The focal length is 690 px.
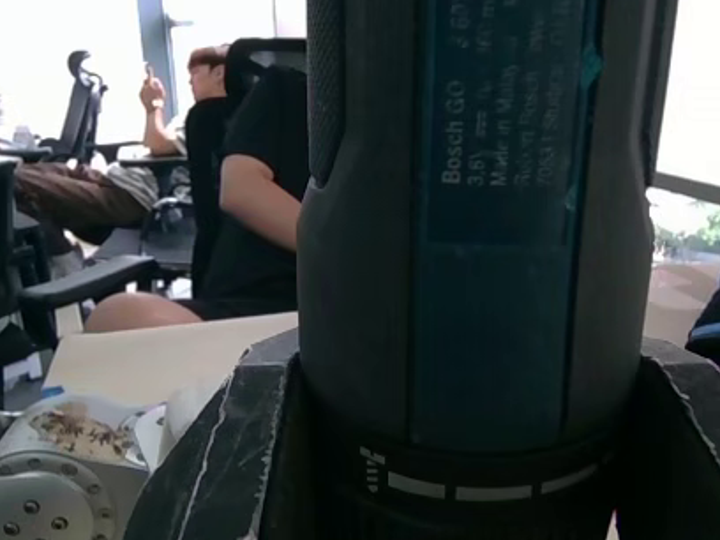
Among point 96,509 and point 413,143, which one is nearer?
point 413,143

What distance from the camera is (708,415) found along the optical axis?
0.06 meters

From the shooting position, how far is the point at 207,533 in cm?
5.8

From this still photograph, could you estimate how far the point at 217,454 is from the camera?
0.06m

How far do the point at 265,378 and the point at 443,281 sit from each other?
23 millimetres

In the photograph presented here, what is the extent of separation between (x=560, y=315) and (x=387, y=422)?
0.02 m

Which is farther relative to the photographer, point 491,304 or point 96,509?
point 96,509

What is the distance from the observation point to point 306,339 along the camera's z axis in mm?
75

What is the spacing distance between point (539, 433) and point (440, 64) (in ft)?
0.12

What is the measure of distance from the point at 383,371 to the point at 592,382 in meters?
0.02

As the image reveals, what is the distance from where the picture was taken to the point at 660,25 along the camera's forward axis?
2.34 inches

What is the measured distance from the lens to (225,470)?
62mm

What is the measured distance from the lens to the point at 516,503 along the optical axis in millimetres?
69

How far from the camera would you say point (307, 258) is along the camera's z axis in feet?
0.23

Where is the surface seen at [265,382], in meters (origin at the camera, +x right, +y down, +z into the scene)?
(-0.010, 0.011, 0.072)

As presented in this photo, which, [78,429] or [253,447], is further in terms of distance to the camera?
[78,429]

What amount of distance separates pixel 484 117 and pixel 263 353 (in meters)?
0.04

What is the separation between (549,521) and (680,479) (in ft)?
0.05

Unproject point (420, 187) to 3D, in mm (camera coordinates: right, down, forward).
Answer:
(5, -7, 61)

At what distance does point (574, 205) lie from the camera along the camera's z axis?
60 mm

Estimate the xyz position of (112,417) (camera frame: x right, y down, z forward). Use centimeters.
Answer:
(-10.3, 6.1, 29.9)
